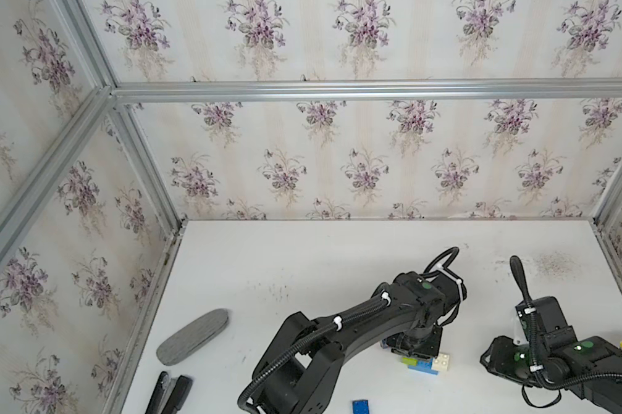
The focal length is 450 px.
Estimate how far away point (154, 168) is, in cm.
110.3
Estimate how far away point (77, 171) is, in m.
0.877
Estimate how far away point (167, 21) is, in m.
0.871
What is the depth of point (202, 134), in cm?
105.2
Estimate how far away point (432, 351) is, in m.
0.840
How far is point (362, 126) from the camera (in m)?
1.062
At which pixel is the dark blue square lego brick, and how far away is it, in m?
(361, 406), 0.878 m
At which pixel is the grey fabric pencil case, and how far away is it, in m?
(186, 340), 0.946 m
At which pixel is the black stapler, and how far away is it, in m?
(171, 394), 0.881 m
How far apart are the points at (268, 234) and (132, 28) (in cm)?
54.5
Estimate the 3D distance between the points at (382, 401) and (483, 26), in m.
0.774
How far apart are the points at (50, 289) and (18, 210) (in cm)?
17.1
